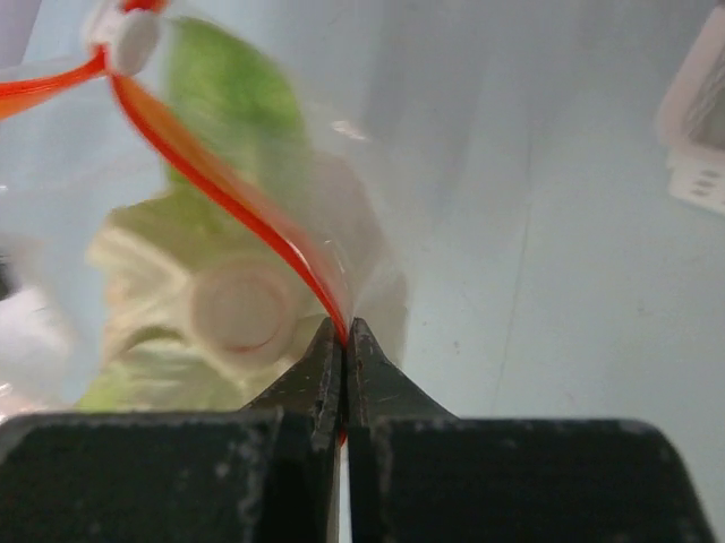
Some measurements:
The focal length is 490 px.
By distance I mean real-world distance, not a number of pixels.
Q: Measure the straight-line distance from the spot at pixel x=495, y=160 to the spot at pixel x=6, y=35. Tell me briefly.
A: Best guess: 67.3 cm.
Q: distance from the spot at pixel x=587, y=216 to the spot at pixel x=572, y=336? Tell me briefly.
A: roughly 7.2 cm
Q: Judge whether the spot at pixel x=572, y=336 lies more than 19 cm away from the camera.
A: Yes.
